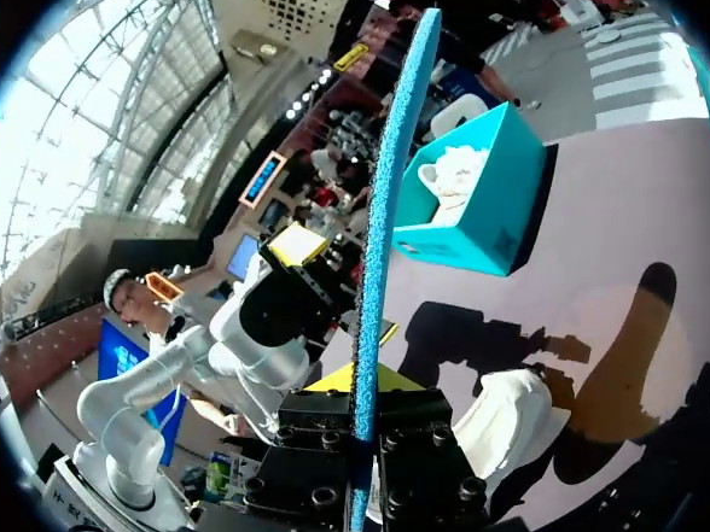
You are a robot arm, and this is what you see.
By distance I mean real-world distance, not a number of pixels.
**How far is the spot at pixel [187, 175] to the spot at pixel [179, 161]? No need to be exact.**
0.5 metres.

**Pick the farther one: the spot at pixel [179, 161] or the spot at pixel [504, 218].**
The spot at pixel [179, 161].

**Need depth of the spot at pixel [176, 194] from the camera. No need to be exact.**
5.0 metres.

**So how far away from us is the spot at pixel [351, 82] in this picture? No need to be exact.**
4.8 metres.

